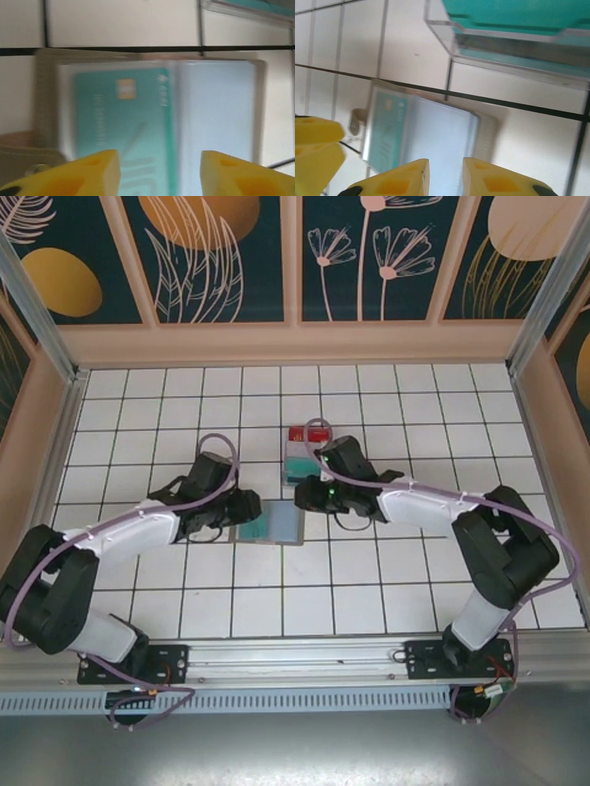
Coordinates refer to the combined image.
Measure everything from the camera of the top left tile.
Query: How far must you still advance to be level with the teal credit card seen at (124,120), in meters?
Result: 0.041 meters
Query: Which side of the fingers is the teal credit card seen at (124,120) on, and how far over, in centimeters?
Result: Left 1.9 centimeters
